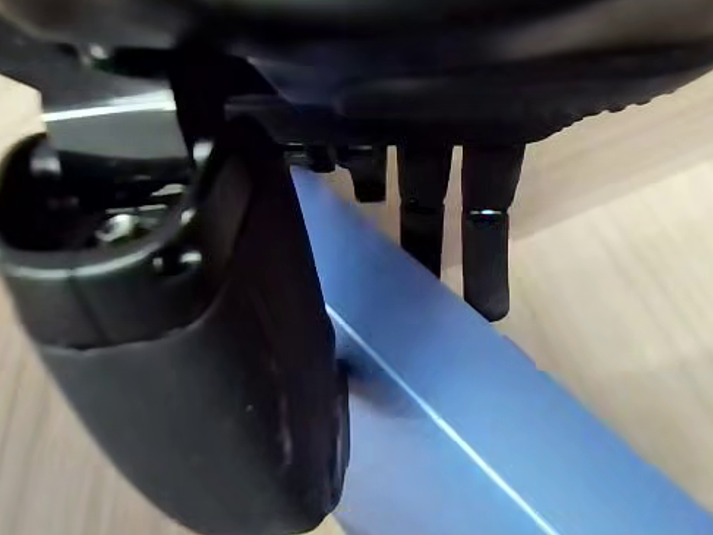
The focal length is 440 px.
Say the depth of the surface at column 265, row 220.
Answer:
Around 5.6 cm
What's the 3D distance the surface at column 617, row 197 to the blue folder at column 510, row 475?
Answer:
Around 32.3 cm
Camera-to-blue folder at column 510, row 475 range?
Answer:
Around 8.6 cm
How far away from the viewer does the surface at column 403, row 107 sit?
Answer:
Around 6.2 cm
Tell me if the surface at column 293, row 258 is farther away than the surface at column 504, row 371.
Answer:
No
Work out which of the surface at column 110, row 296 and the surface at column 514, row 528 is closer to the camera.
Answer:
The surface at column 110, row 296
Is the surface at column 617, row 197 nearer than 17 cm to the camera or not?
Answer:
No
